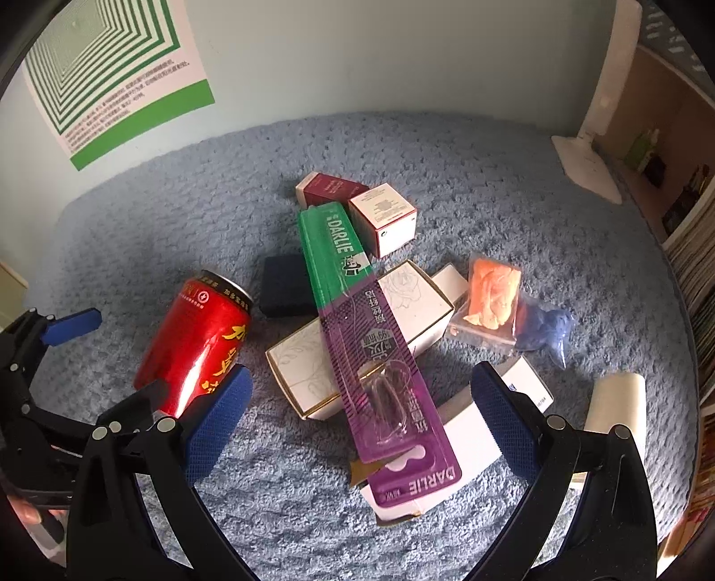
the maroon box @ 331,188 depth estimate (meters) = 0.24
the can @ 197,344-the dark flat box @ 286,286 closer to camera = can
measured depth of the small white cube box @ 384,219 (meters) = 0.21
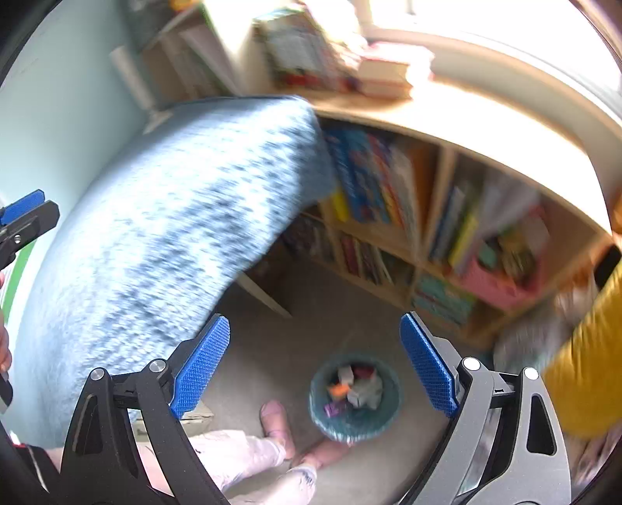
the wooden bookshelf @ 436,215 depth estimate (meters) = 0.39
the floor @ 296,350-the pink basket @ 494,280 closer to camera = pink basket
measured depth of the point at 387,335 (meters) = 0.84
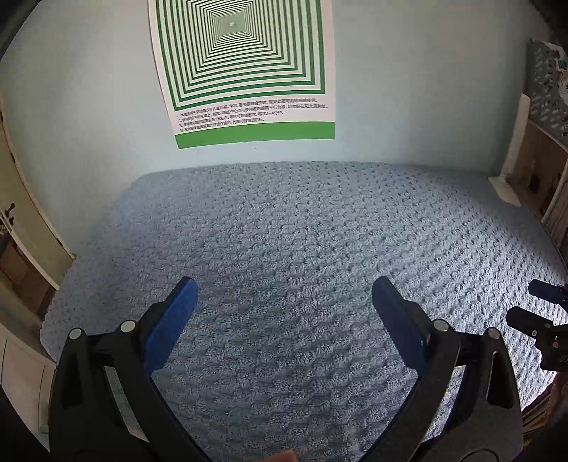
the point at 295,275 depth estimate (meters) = 0.33
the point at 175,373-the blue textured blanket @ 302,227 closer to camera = point at 175,373
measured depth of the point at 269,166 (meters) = 0.60
